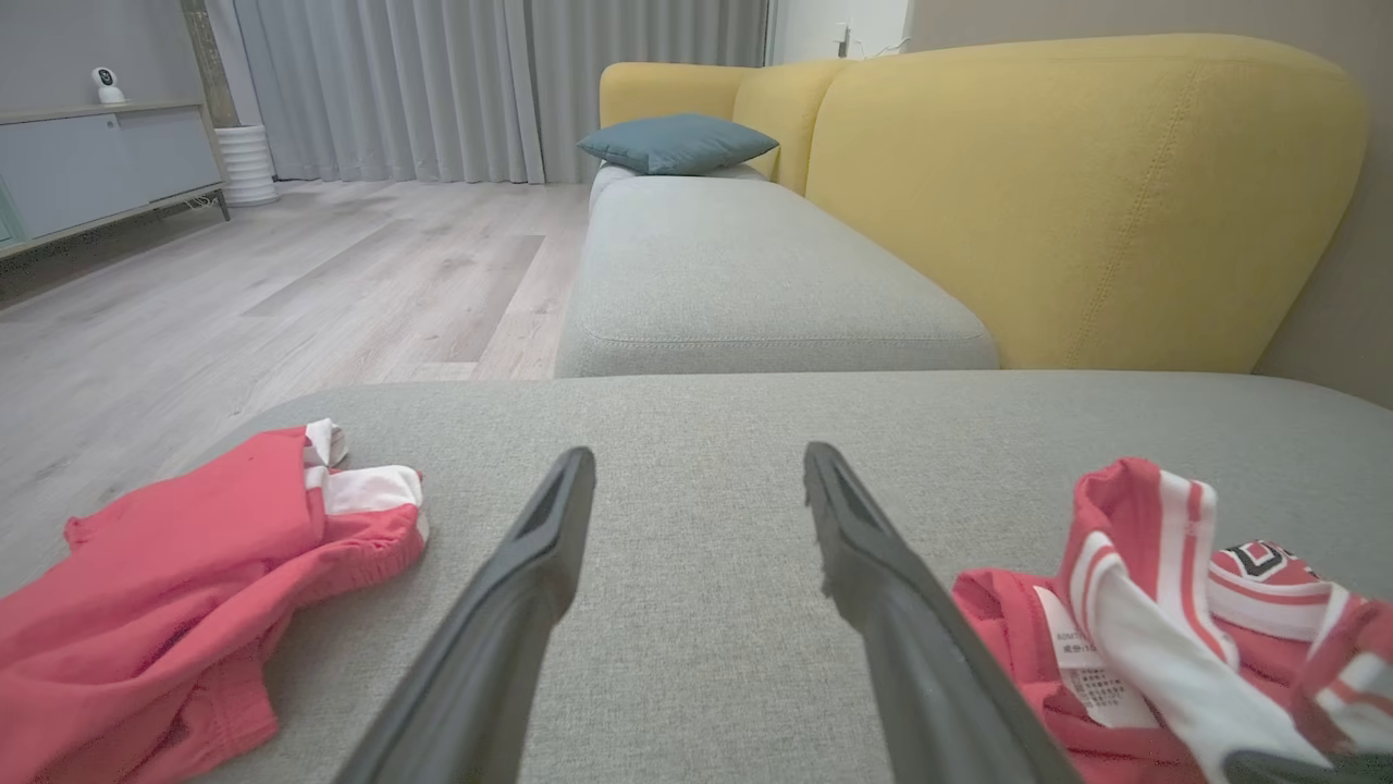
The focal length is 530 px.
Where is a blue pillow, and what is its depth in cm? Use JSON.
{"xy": [679, 143], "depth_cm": 156.7}
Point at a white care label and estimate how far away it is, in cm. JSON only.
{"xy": [1114, 703], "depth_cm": 16.2}
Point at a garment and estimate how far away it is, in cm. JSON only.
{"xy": [143, 629], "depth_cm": 17.2}
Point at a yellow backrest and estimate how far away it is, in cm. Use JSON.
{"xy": [1105, 178], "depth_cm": 56.4}
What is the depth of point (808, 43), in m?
2.409
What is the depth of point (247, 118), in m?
2.957
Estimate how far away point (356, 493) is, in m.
0.259
